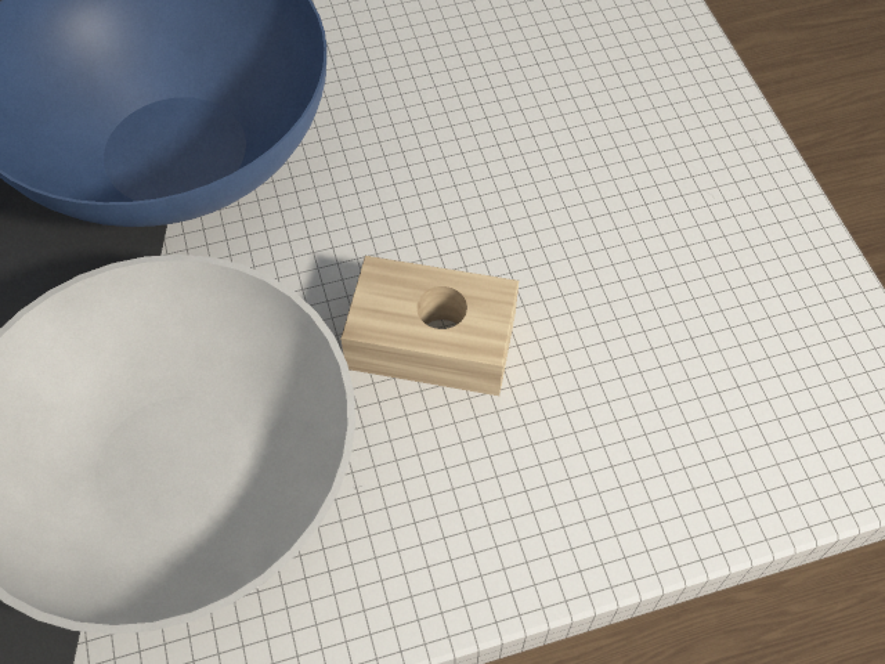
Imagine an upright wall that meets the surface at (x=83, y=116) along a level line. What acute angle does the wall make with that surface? Approximately 52°.
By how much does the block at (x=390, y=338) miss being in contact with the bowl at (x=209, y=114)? Approximately 54mm.
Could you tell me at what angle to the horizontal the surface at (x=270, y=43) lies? Approximately 50°.
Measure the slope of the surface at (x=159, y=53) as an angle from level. Approximately 40°.
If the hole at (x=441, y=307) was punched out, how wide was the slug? Approximately 21mm.
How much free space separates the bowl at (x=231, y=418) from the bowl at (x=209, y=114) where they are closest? Approximately 16mm.
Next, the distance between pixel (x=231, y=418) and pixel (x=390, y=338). Approximately 76mm.
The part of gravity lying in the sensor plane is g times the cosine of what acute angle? Approximately 59°.
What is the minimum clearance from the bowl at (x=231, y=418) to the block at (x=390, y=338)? Approximately 12mm.
